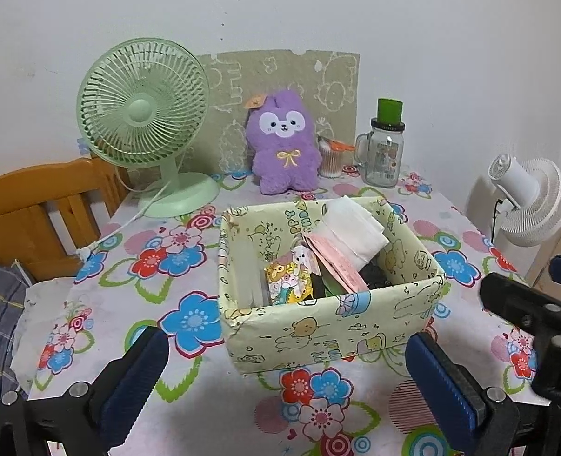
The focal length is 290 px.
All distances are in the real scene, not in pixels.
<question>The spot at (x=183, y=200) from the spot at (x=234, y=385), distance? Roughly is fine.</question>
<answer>37 centimeters</answer>
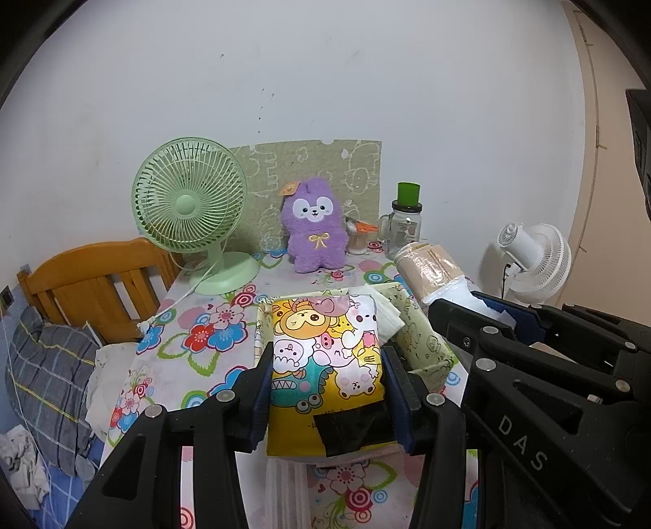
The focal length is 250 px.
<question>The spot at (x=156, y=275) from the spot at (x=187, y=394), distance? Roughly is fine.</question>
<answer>49 centimeters</answer>
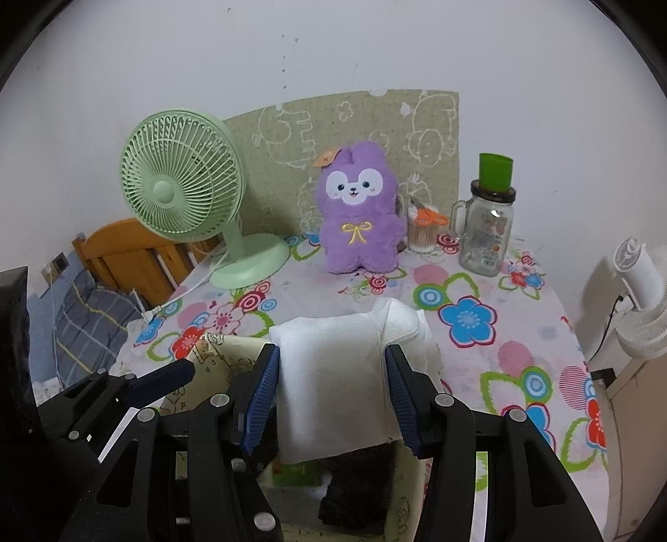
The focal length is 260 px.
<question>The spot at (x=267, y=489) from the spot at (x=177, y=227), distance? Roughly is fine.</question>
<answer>36 centimeters</answer>
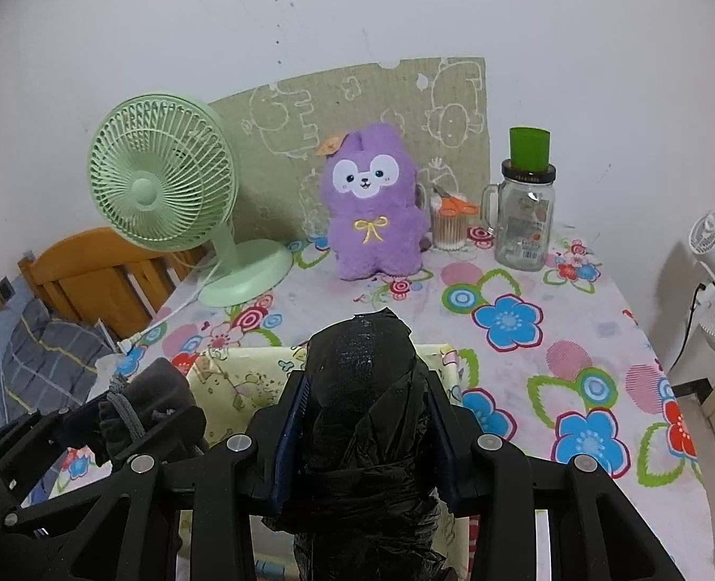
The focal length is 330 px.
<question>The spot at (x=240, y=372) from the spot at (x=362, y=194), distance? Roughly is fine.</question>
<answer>28 centimeters</answer>
